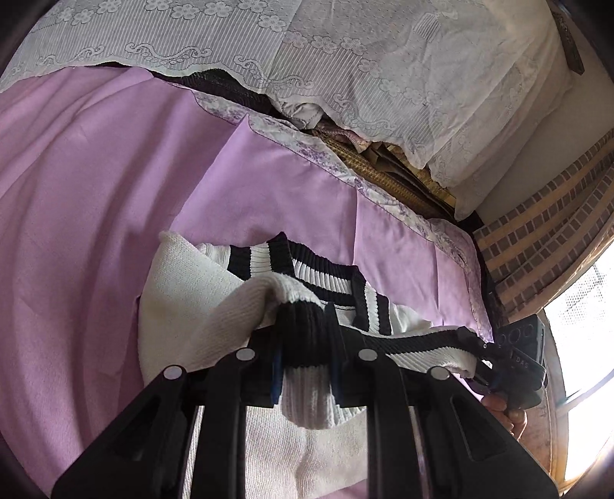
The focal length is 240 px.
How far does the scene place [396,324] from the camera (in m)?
0.30

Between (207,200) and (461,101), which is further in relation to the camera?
(461,101)

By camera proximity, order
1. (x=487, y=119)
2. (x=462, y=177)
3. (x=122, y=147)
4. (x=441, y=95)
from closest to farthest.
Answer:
(x=122, y=147) → (x=441, y=95) → (x=487, y=119) → (x=462, y=177)

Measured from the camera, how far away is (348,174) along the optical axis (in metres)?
0.42

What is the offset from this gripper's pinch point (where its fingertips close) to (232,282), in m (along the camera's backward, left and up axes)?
(-0.056, 0.059, 0.010)

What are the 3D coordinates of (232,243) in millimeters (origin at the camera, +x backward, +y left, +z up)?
(-229, 73, 9)

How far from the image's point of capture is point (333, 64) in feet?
1.19

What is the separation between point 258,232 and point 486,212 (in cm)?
91.5

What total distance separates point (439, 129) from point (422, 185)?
221 millimetres

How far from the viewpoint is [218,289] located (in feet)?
0.56

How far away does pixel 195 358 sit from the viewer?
107 millimetres

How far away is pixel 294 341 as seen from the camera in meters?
0.10

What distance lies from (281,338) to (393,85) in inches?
21.06

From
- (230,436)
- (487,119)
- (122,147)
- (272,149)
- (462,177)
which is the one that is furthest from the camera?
(462,177)

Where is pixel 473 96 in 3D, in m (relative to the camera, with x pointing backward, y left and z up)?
(-0.382, -0.425, 0.392)

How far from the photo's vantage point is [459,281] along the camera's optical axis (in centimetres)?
55.8

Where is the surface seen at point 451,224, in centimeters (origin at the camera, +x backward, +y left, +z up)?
(-72.6, -52.3, 10.1)

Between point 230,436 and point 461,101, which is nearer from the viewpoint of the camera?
point 230,436

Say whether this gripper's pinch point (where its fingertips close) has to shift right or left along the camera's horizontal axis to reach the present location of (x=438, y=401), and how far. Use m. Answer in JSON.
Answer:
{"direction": "right", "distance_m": 0.042}

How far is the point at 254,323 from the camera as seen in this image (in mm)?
116

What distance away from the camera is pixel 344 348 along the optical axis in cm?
8.7

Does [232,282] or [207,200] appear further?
[207,200]

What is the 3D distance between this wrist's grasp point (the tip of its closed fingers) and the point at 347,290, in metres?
0.17

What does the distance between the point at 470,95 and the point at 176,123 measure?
0.64 metres

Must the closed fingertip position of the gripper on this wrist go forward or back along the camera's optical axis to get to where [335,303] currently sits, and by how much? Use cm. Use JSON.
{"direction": "forward", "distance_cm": 13.8}

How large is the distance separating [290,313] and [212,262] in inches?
3.85

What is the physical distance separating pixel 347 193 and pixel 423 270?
0.23 m
